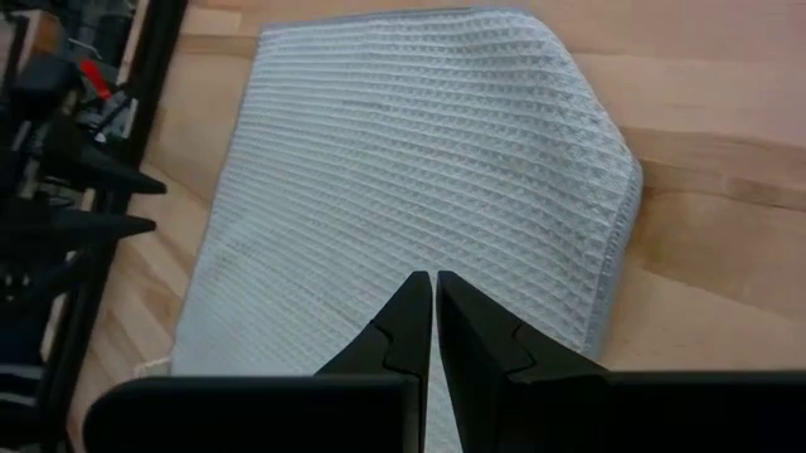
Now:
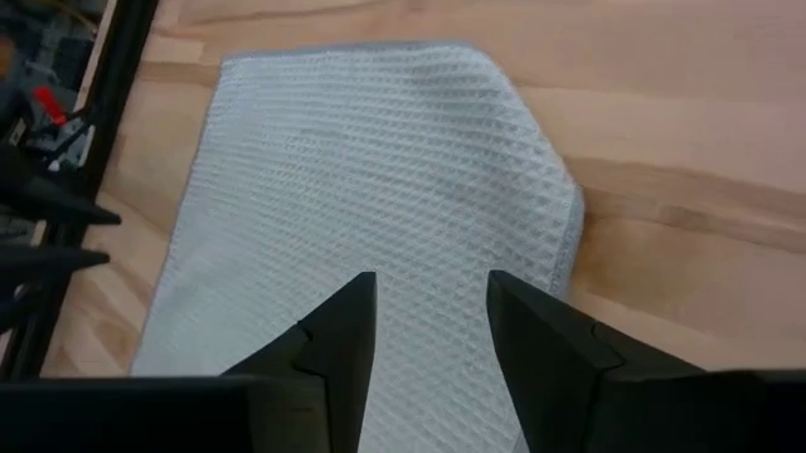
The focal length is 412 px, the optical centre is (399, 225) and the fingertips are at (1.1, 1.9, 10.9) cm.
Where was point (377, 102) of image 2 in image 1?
[420, 71]
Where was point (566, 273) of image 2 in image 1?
[620, 248]
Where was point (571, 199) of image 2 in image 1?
[628, 171]
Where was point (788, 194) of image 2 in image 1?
out of view
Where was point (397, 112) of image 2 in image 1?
[441, 82]
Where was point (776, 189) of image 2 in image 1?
out of view
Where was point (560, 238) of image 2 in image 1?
[614, 212]
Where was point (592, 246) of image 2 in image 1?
[648, 220]
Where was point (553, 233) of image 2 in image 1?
[606, 206]
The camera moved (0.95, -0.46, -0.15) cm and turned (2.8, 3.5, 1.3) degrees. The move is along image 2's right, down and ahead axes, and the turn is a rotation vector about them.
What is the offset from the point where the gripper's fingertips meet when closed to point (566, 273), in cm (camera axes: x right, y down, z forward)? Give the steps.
Same point in image 1: (620, 248)
Lens distortion: small
With the camera's turn undone = (620, 248) rotated by (-2.8, -3.5, -1.3) degrees = (590, 263)
Disparity in x = 590 − 566 = 24 px
Pixels from centre = 590 − 399 = 191 px
Depth = (focal length × move right − pixels from centre × move ahead) / disparity = (412 × 0.95 − 191 × (-0.15)) / 24 = (391.4 − (-28.65)) / 24 = 420.05 / 24 = 17.5 cm
Right of the camera = (x − centre x) × depth / focal length = (566 − 399) × 17.5 / 412 = 7.1 cm
Down from the camera = (y − centre y) × depth / focal length = (273 − 225) × 17.5 / 412 = 2.0 cm
Offset = (right, down, depth) − fingertips = (7.1, 2.0, 17.5) − (1.1, 1.9, 10.9) = (6.0, 0.1, 6.6) cm
Between the fingers? no
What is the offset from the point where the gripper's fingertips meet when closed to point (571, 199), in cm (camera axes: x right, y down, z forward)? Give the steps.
Same point in image 1: (628, 171)
Lens distortion: small
With the camera's turn undone = (628, 171) rotated by (-2.8, -3.5, -1.3) degrees = (594, 188)
Disparity in x = 594 − 571 = 23 px
Pixels from centre = 594 − 399 = 195 px
Depth = (focal length × move right − pixels from centre × move ahead) / disparity = (412 × 0.95 − 195 × (-0.15)) / 23 = (391.4 − (-29.25)) / 23 = 420.65 / 23 = 18.3 cm
Right of the camera = (x − centre x) × depth / focal length = (571 − 399) × 18.3 / 412 = 7.6 cm
Down from the camera = (y − centre y) × depth / focal length = (199 − 225) × 18.3 / 412 = -1.2 cm
Offset = (right, down, depth) − fingertips = (7.6, -1.2, 18.3) − (1.1, 1.9, 10.9) = (6.5, -3.1, 7.4) cm
Between the fingers? no
